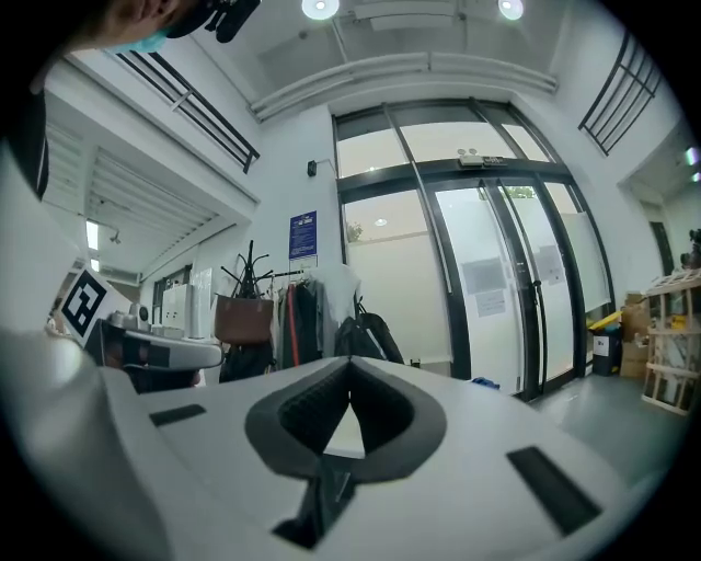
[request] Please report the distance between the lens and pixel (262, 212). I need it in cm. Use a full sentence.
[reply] The camera is separated from pixel (262, 212) by 177.6 cm.
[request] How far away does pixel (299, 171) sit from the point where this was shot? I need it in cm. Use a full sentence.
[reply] Pixel (299, 171) appears at a camera distance of 174.0 cm.
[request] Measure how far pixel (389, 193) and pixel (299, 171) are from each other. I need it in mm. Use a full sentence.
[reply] Measured in 3D, the distance from pixel (389, 193) to pixel (299, 171) is 1101 mm.
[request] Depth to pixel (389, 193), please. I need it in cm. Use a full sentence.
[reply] From the lens, pixel (389, 193) is about 176.5 cm away.
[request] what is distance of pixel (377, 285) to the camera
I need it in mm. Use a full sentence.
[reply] The distance between the lens and pixel (377, 285) is 1596 mm.
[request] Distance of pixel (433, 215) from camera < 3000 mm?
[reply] Yes.
